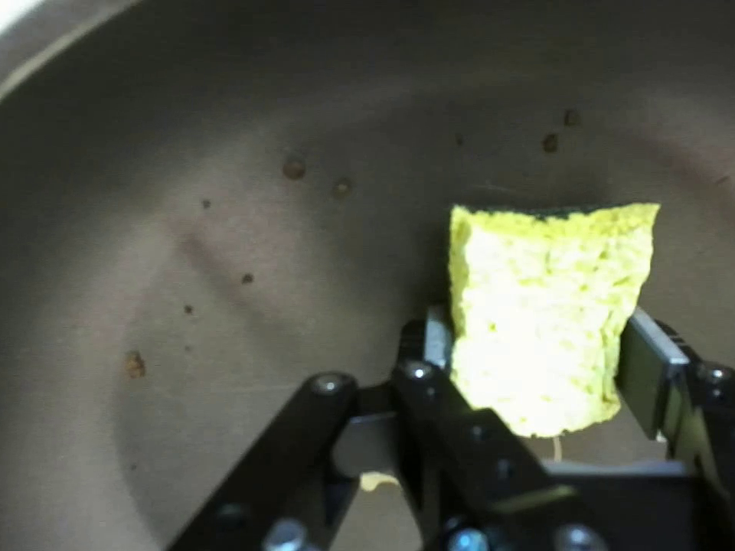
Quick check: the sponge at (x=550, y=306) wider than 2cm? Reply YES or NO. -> YES
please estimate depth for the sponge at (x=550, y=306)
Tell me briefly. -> Roughly 14.0cm from the viewpoint.
